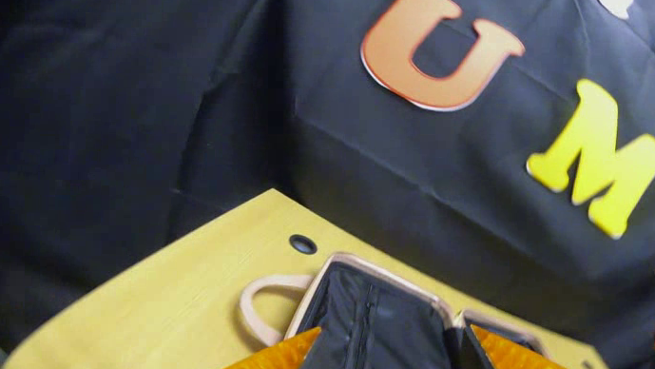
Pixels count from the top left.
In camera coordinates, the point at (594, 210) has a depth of eighteen inches.
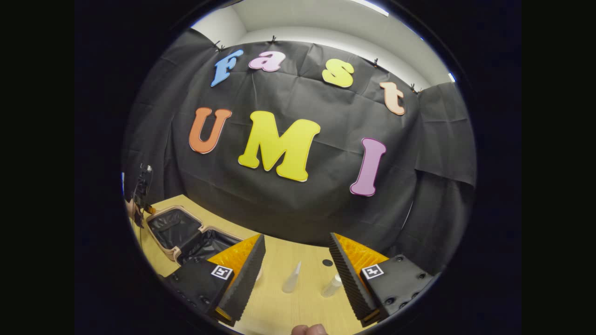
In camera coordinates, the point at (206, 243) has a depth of twenty-one inches.
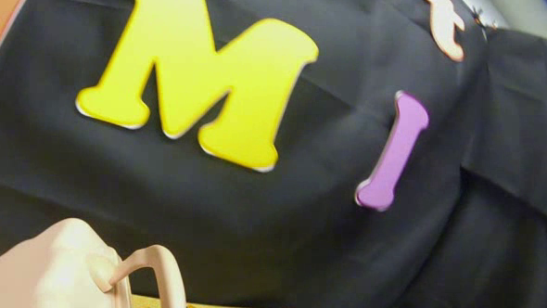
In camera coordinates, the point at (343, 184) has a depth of twenty-five inches.
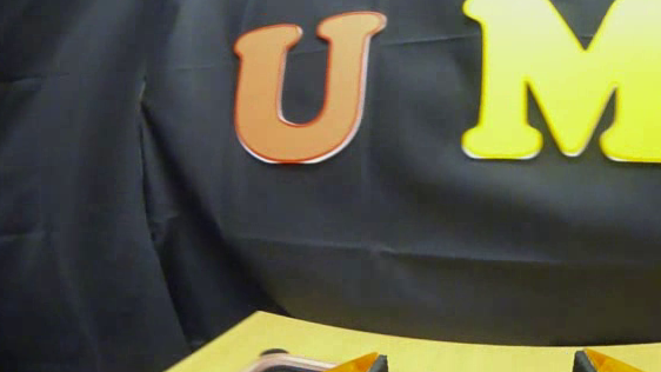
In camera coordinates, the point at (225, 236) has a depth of twenty-nine inches.
